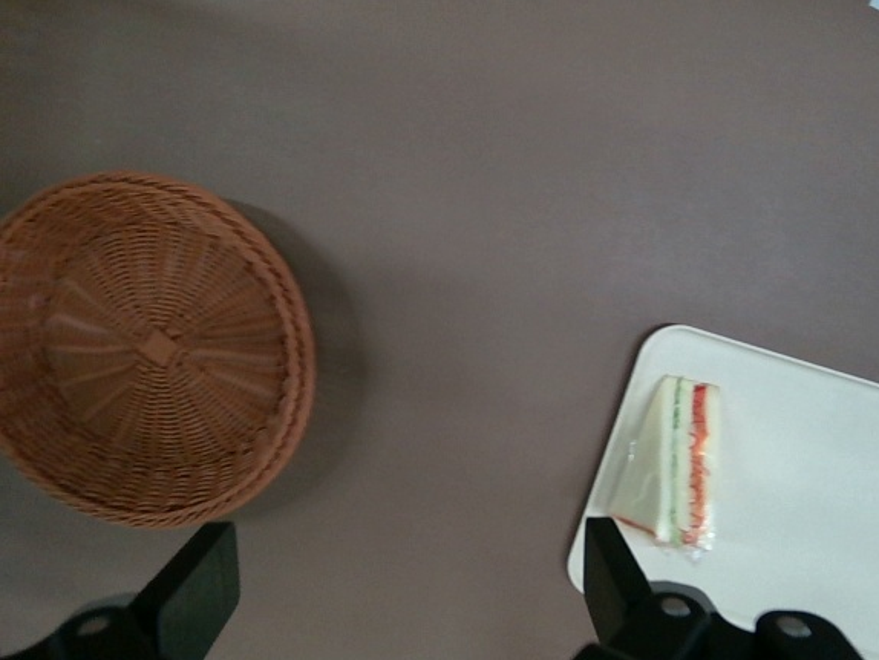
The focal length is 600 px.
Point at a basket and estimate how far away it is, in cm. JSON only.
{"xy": [158, 336], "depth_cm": 51.3}
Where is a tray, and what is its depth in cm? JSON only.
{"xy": [849, 478], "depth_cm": 53.1}
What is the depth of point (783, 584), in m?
0.547
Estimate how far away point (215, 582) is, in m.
0.130
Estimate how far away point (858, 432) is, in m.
0.524
